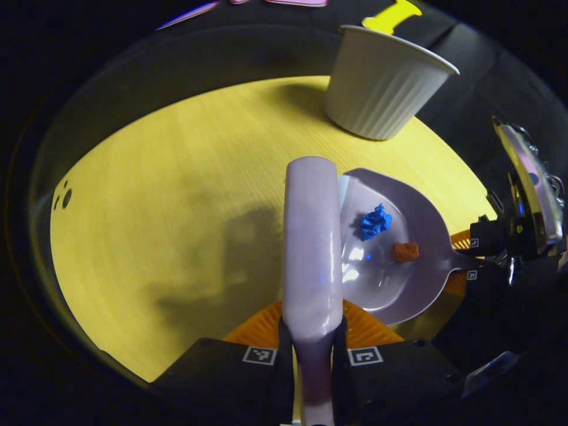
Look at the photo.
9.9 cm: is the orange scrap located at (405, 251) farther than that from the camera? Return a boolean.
True
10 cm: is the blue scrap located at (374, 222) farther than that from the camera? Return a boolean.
True
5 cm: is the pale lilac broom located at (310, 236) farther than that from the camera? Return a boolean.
True
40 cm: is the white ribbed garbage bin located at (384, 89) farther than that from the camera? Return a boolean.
False
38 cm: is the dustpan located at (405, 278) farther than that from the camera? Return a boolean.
False
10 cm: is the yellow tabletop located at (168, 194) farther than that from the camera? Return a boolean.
True
